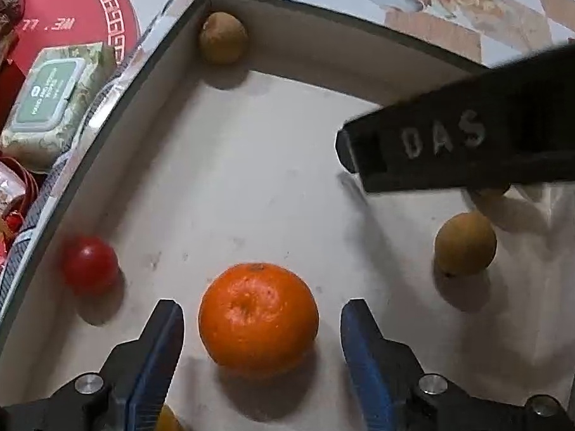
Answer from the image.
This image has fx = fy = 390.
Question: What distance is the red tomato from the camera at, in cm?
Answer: 13

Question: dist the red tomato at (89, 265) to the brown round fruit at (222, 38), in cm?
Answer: 12

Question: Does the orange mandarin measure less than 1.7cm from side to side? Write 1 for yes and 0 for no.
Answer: 0

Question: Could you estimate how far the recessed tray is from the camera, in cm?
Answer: 17

